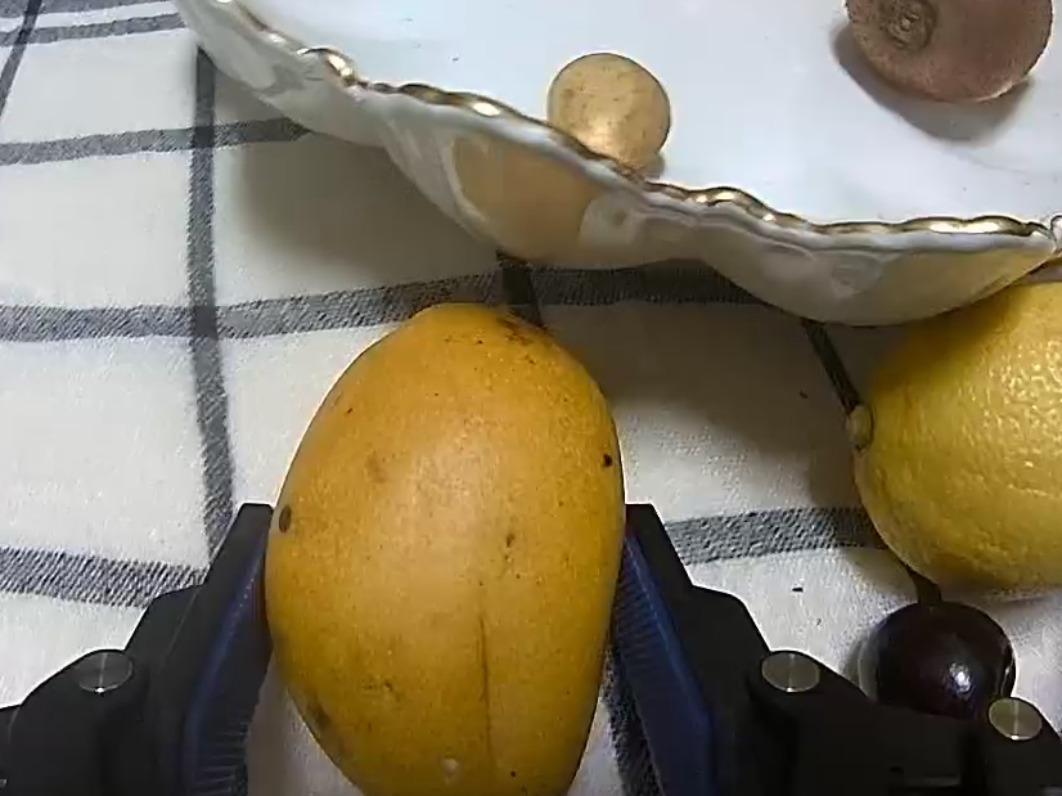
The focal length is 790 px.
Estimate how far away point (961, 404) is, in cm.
9.5
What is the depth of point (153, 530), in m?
0.126
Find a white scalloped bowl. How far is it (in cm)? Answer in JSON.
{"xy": [401, 10], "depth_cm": 19.5}
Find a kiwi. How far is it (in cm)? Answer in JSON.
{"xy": [950, 1], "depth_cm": 14.8}
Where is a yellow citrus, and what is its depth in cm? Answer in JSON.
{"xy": [1021, 432], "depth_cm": 8.8}
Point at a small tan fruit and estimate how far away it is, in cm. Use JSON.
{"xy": [608, 104], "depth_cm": 14.7}
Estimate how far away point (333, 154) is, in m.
0.176
